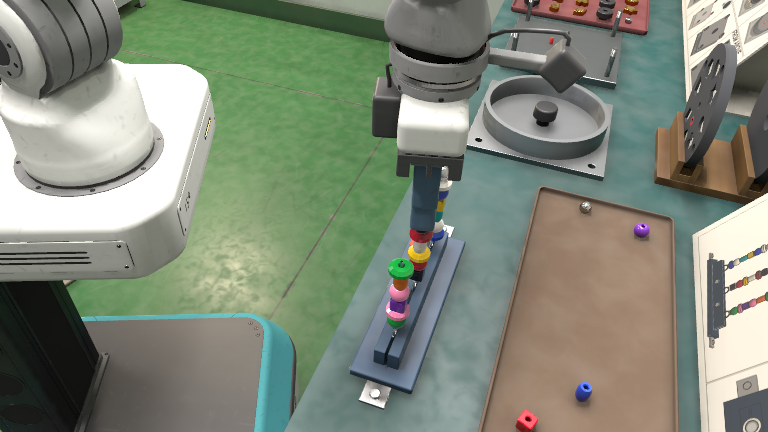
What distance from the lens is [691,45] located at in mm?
1019

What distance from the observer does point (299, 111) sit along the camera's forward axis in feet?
7.405

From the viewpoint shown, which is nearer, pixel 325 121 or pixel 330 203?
pixel 330 203

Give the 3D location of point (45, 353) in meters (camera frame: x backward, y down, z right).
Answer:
(-0.902, 0.208, -0.513)

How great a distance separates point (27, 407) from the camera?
0.929 meters

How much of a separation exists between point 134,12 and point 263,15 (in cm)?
60.8

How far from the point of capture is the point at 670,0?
3.955 ft

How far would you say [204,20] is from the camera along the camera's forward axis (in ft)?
9.142

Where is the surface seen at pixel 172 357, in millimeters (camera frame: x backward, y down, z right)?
(-1133, 269, -402)

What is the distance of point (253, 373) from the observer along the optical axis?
1115 millimetres

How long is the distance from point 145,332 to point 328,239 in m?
0.684

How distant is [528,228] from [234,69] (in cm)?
205.0

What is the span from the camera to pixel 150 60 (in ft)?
8.177

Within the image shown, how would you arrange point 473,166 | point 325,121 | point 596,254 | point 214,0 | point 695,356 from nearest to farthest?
point 695,356 < point 596,254 < point 473,166 < point 325,121 < point 214,0

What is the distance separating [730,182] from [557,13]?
0.518m

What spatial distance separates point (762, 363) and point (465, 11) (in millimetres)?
386

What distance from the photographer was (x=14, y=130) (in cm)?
61.4

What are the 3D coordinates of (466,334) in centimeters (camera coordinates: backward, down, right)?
(-57.8, 11.5, 8.0)

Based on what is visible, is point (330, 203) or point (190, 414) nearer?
point (190, 414)

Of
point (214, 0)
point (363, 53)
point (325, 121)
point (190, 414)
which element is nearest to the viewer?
point (190, 414)

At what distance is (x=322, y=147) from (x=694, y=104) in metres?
1.467

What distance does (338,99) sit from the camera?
2.331m

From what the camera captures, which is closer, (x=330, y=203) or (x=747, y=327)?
(x=747, y=327)
